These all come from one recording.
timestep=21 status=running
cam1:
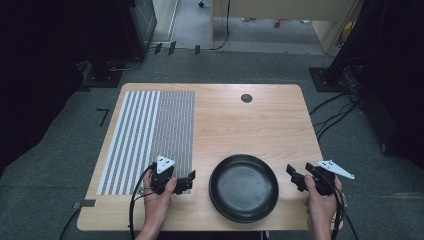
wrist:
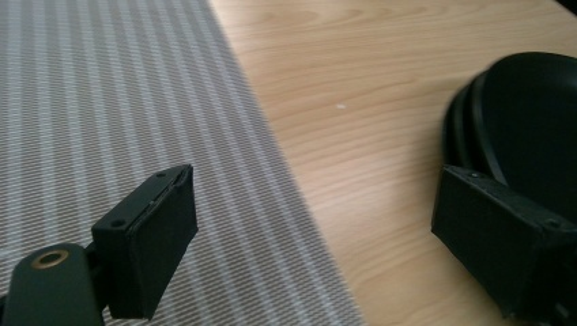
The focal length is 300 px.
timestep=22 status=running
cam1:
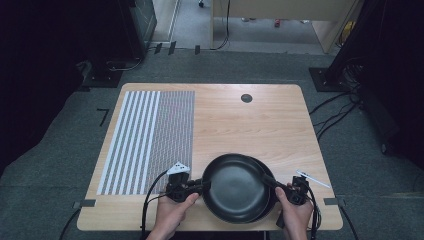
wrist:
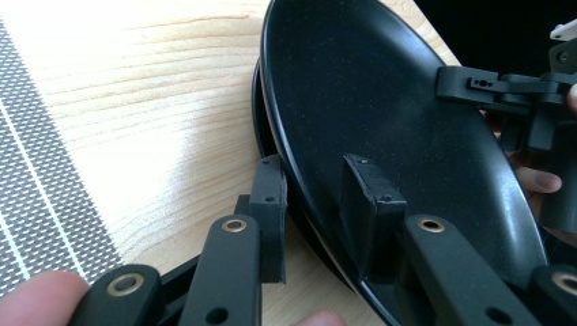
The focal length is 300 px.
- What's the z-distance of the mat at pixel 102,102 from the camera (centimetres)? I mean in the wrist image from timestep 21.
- Measured from the camera, the mat at pixel 102,102 is 16.7 centimeters away.
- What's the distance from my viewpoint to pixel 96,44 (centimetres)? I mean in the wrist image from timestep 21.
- Pixel 96,44 has a depth from the camera of 18.9 centimeters.
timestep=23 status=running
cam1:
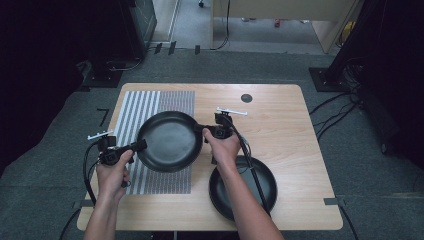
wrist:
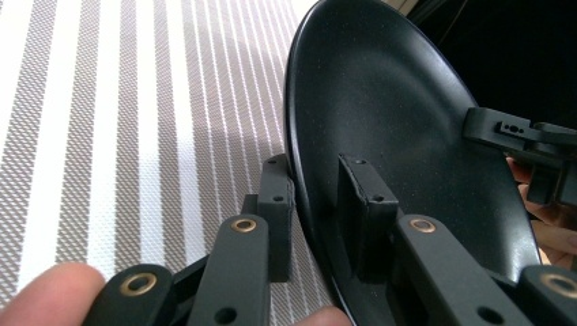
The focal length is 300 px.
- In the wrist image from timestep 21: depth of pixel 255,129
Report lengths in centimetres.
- The z-distance from the camera to pixel 255,129 is 18.0 centimeters.
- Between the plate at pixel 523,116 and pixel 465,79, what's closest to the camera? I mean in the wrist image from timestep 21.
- Of the plate at pixel 523,116 and pixel 465,79, the lower depth value goes to the plate at pixel 523,116.
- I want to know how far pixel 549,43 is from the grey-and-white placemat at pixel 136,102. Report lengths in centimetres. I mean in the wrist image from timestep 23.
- In the real scene, pixel 549,43 and the grey-and-white placemat at pixel 136,102 are separated by 130.7 centimeters, point to point.
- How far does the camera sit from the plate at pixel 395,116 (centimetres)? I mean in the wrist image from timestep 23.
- From the lens, the plate at pixel 395,116 is about 19.4 centimeters away.
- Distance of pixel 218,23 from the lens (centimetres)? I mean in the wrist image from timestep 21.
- Pixel 218,23 has a depth from the camera of 22.6 centimeters.
